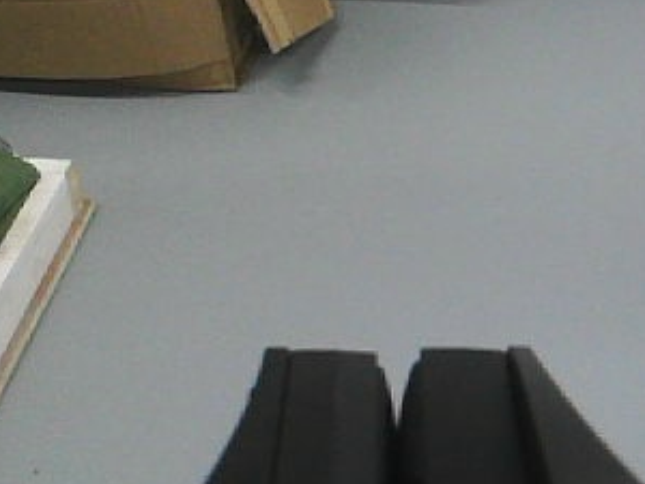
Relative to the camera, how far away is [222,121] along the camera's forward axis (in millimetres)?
1713

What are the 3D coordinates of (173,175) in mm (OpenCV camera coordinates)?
(-224, -101, 1616)

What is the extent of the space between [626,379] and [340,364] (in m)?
1.201

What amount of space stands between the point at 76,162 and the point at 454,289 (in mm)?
631

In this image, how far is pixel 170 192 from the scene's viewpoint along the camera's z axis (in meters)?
1.586

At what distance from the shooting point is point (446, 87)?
174.7 centimetres

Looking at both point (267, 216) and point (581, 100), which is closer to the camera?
point (267, 216)

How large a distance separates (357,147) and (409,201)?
153 millimetres

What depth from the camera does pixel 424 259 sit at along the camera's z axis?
1440 millimetres

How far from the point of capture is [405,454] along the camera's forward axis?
116 mm

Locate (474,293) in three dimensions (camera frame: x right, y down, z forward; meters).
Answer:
(0.197, 0.067, 1.386)

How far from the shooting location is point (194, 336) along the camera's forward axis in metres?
1.366

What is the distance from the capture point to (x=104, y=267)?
4.830ft

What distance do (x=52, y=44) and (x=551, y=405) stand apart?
5.531 feet

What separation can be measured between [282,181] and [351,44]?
401mm

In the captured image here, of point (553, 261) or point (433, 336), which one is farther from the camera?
point (553, 261)

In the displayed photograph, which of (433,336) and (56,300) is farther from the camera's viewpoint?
(56,300)

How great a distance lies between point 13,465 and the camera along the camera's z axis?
124.2 cm

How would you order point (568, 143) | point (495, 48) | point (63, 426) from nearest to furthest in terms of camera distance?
point (63, 426), point (568, 143), point (495, 48)

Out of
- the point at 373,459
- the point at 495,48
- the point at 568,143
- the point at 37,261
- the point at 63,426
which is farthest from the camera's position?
the point at 495,48

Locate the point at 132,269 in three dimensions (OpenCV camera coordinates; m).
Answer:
(-0.255, 0.036, 1.465)

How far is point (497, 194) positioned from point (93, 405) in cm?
62.6

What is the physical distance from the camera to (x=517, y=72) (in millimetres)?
1767
